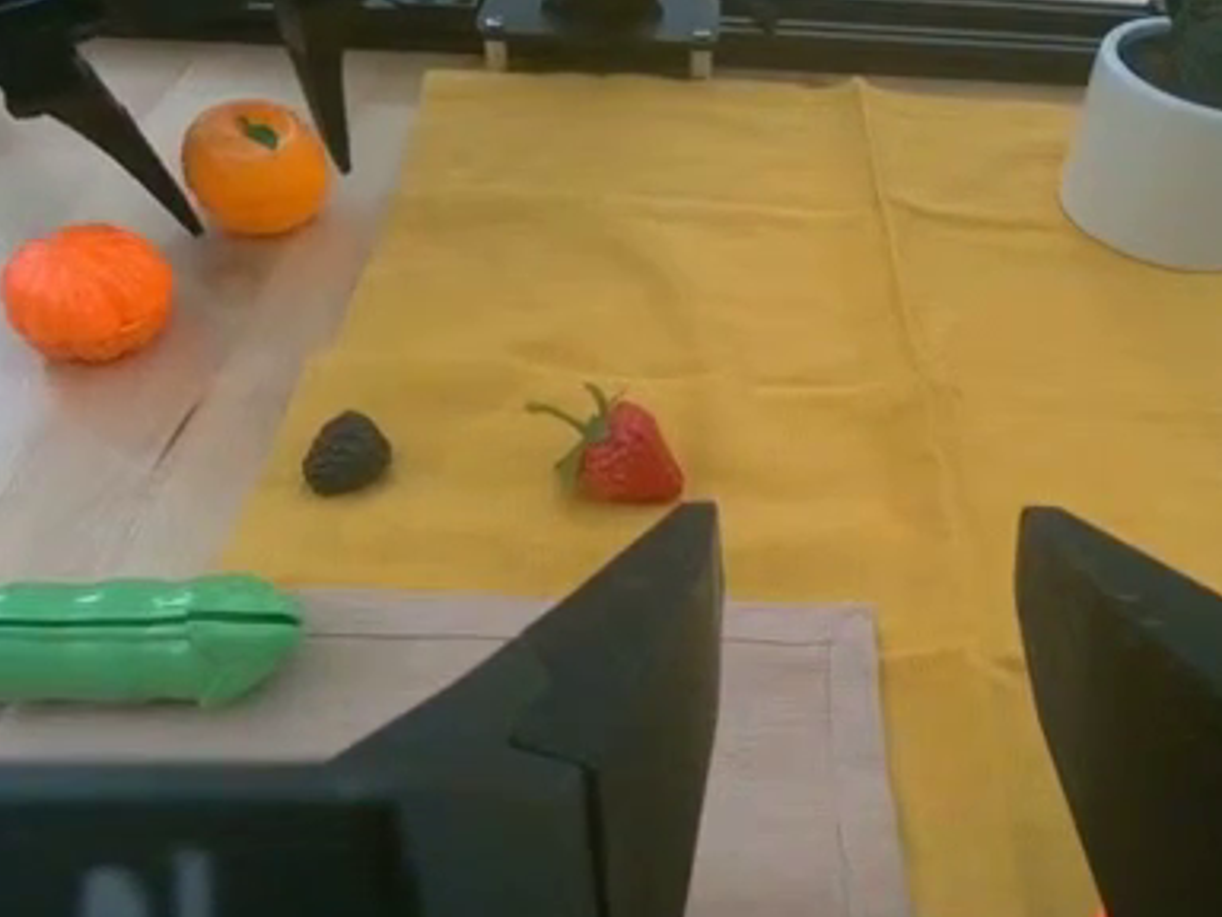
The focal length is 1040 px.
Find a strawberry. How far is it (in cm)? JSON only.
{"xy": [615, 450], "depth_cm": 32.1}
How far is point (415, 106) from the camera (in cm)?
51.4
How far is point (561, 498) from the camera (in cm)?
33.2
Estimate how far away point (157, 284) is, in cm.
36.4
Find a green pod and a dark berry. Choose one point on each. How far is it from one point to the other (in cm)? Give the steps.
Green pod: pixel (90, 632), depth ≈ 25.6 cm
Dark berry: pixel (348, 450), depth ≈ 32.3 cm
Offset across the image ≈ 5.7 cm
Depth offset = 32.3 - 25.6 = 6.7 cm
Straight-line distance = √(offset across the image² + depth offset²) = √(5.7² + 6.7²) = 8.8 cm
